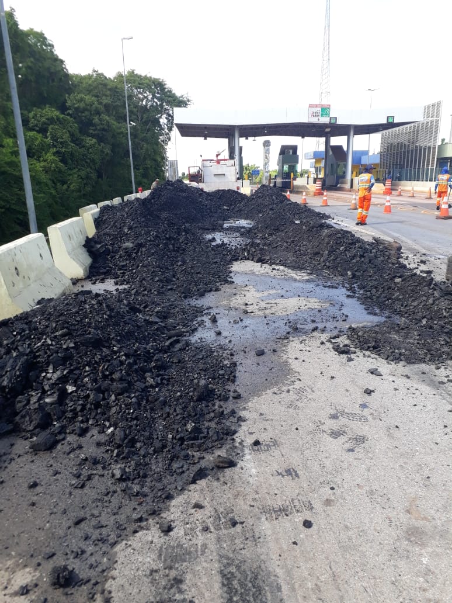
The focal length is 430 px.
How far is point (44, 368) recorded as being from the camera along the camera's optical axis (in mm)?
4590

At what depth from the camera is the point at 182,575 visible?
8.66 feet

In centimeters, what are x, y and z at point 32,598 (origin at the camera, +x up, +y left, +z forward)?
(-173, 113, 251)

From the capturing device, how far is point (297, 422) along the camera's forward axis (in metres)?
4.21

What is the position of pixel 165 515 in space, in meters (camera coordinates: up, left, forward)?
(-1.54, 0.44, 3.11)

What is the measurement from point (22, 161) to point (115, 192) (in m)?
24.2

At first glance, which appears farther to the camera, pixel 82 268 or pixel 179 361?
pixel 82 268

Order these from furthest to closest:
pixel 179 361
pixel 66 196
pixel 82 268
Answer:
pixel 66 196, pixel 82 268, pixel 179 361

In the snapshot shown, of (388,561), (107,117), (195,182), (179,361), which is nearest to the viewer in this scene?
(388,561)

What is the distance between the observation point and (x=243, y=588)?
8.36 ft

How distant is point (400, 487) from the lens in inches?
130

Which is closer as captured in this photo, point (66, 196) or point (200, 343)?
point (200, 343)

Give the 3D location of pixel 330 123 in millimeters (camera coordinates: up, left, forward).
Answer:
(18253, -10760, 44125)

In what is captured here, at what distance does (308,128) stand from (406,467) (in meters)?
50.4

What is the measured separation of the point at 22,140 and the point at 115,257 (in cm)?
475

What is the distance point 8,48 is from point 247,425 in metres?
12.7

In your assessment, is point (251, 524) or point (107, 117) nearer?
point (251, 524)

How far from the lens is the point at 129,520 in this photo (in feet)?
10.0

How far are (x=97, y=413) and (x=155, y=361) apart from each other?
1137 mm

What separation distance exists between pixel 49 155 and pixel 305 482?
23070 millimetres

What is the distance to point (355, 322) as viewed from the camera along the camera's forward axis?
685cm

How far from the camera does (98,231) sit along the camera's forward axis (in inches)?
486

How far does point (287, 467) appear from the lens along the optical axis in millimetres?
3570
